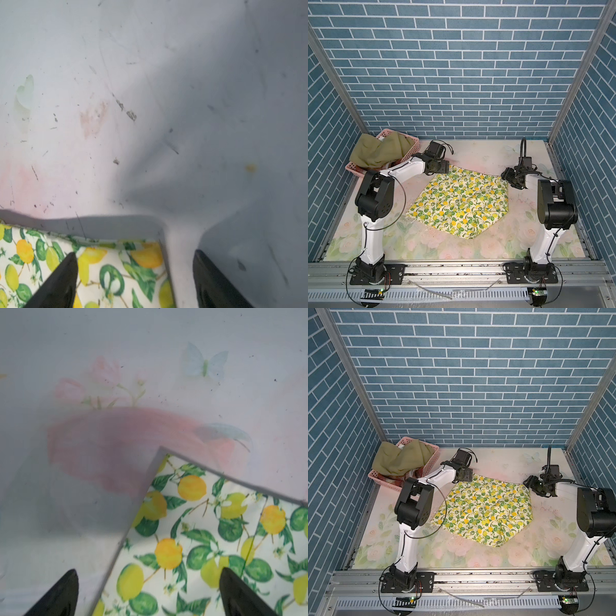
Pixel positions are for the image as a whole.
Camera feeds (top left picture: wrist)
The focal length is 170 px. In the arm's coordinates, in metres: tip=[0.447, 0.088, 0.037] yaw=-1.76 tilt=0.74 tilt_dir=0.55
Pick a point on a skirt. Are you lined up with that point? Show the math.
Skirt: at (10, 256)
Where the gripper would land if it went straight down: (140, 252)
Error right in the picture ≈ -0.155 m
Error up in the picture ≈ -0.037 m
Picture right, in the arm's axes = (cos(yaw), sin(yaw)) = (cos(-1.76), sin(-1.76)) = (-0.188, -0.982)
Picture up, in the arm's axes = (-sin(yaw), cos(yaw)) = (0.982, -0.188)
Move = error right × picture right + error up × picture up = -0.155 × (-0.188, -0.982) + (-0.037) × (0.982, -0.188) = (-0.007, 0.159) m
Goal = tip + move = (0.447, 0.088) + (-0.007, 0.159) = (0.440, 0.247) m
Distance to move = √((-0.007)² + 0.159²) = 0.159 m
Lined up (within 0.02 m)? 0.159 ≥ 0.02, so no
